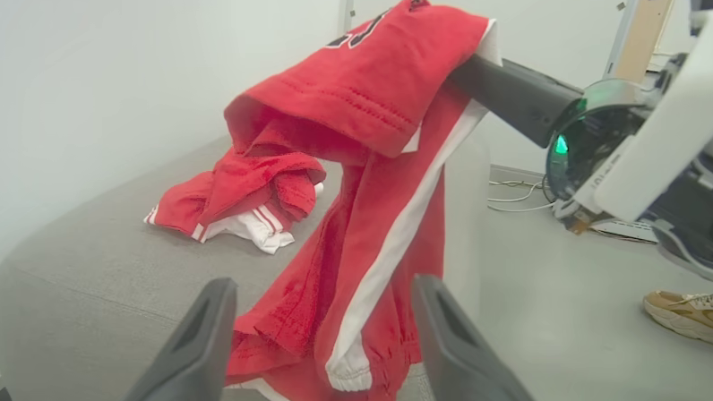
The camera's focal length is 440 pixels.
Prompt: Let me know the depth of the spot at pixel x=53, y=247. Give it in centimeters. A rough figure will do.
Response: 47 cm

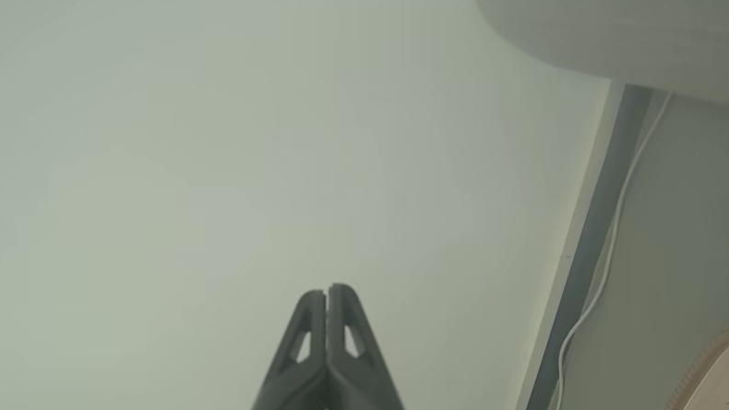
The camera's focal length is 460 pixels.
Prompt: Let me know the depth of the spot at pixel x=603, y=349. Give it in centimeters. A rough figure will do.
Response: 73 cm

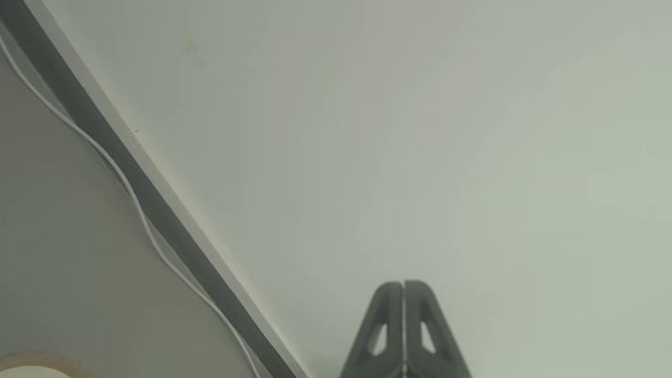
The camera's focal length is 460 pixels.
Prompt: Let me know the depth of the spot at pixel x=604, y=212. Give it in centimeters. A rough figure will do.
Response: 54 cm

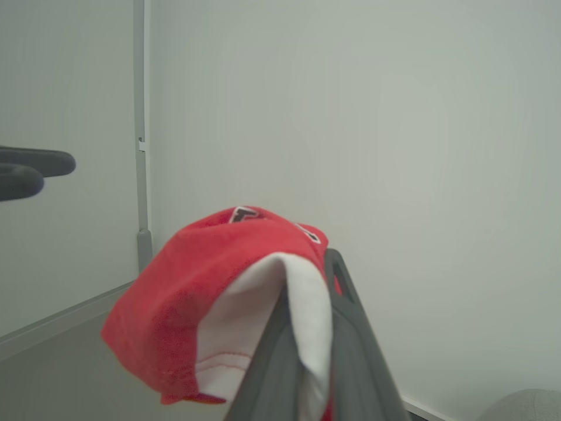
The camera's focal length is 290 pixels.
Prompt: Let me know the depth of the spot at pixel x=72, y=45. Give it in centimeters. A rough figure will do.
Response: 63 cm

